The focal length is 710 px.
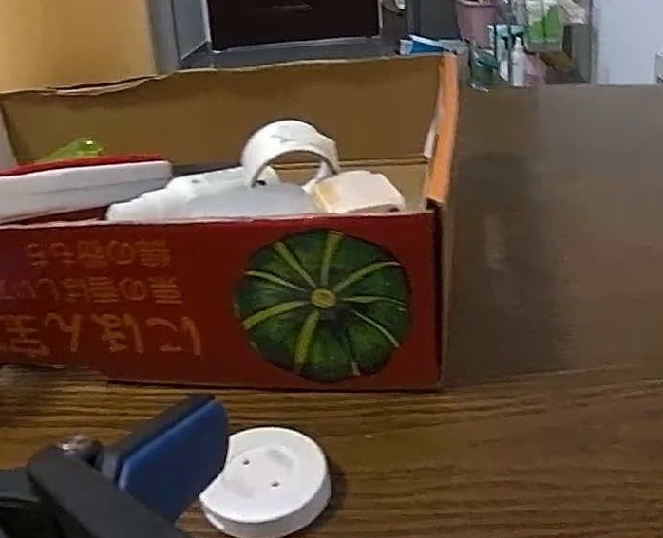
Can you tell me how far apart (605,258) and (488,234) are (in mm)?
61

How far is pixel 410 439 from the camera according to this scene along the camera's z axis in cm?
22.5

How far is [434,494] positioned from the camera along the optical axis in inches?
7.94

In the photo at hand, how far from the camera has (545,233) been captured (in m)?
0.340

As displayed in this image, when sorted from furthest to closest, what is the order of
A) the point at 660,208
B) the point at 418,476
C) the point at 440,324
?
the point at 660,208
the point at 440,324
the point at 418,476

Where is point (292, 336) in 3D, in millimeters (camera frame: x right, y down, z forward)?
(-14, 23, 238)

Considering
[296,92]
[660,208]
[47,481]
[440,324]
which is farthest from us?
[296,92]

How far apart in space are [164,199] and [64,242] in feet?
0.309

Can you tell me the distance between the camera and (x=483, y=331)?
27.3cm

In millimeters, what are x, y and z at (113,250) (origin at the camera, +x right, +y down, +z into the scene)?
(-74, -5, 231)

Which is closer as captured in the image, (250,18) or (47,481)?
(47,481)

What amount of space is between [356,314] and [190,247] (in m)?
0.058

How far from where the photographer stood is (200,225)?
0.221 meters

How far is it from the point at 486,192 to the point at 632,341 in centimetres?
15.9

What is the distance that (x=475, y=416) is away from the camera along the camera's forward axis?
230 millimetres

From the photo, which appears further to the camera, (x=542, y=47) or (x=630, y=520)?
(x=542, y=47)

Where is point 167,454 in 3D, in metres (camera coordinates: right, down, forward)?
(-0.027, 0.030, 0.110)

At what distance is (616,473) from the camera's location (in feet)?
0.645

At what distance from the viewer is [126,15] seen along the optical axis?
505mm

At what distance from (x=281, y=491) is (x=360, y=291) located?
0.067 meters

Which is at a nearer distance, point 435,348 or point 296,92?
point 435,348

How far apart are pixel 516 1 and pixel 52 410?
1.971m

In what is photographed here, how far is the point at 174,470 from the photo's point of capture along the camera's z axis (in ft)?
0.365
